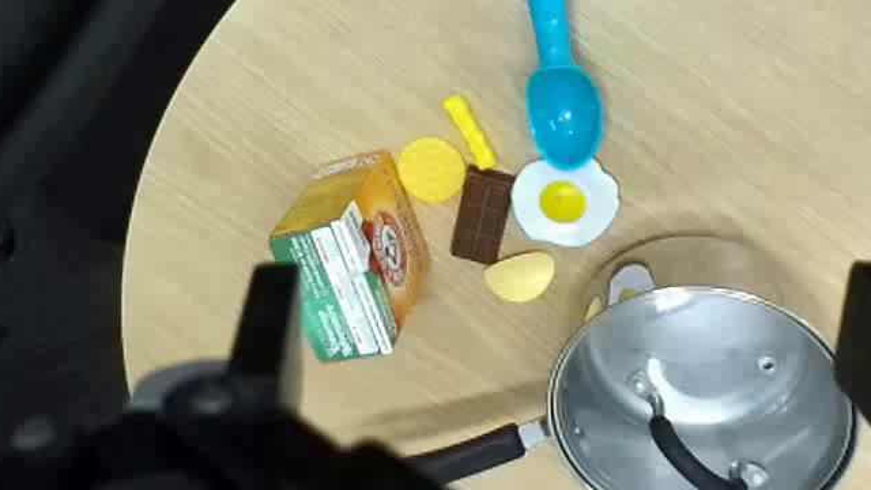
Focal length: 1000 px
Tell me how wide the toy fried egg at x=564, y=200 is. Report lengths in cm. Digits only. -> 6.9
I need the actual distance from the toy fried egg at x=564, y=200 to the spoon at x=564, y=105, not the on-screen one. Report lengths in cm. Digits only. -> 7.4
